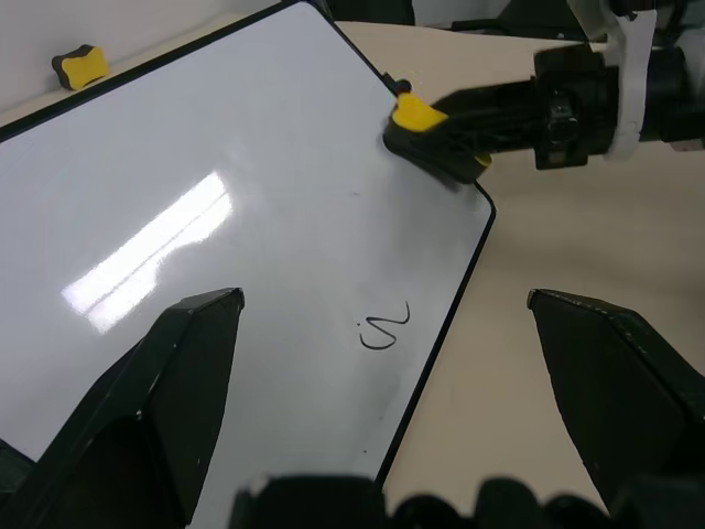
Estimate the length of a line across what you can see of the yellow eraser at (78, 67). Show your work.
Actual span ≈ 5.8 cm
Endpoints: (59, 76), (103, 57)
Span in the image = sqrt((103 - 59)^2 + (76 - 57)^2) = 48 px
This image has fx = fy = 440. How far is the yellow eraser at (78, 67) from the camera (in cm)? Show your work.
Distance from the camera = focal length * actual span / span in the image = 440 * 5.8 / 48 = 53.2 cm
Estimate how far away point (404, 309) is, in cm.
23.7
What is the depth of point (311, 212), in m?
0.221
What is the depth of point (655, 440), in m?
0.063
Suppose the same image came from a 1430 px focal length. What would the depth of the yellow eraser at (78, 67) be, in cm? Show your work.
Distance from the camera = focal length * actual span / span in the image = 1430 * 5.8 / 48 = 172.8 cm
